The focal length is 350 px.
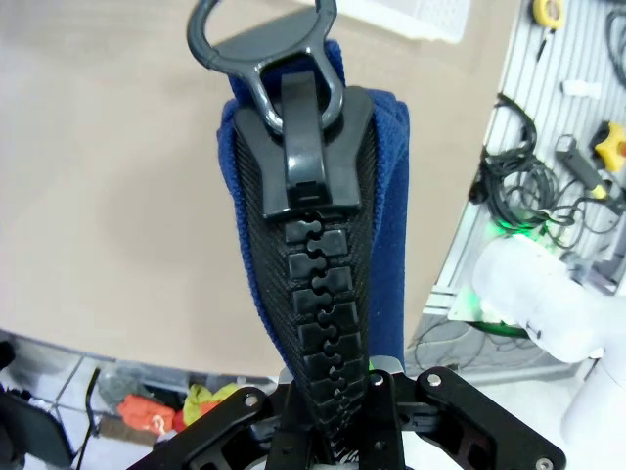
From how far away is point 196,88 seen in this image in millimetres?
291

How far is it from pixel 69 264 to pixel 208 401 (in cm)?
125.6

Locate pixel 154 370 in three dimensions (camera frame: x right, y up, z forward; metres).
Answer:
(-0.712, -0.571, 1.394)

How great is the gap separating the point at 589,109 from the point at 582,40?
0.142m

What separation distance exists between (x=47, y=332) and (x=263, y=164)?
1.472 ft

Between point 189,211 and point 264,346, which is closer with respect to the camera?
point 189,211

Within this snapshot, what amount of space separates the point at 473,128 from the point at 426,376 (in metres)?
0.338

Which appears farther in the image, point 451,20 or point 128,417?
point 128,417

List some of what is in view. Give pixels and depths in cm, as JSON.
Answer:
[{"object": "navy pouch", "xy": [318, 284], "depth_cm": 7.4}]

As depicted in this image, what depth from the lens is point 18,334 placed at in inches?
13.46

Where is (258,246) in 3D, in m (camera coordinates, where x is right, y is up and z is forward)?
(-0.013, -0.001, 0.080)

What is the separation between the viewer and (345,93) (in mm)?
82

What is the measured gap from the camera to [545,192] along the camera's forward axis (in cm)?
53.5

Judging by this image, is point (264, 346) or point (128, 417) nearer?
point (264, 346)

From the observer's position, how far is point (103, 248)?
32.9 centimetres

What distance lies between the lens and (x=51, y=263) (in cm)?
32.1

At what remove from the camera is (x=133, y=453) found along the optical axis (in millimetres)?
1585

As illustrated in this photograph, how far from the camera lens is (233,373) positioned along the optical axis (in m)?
0.425
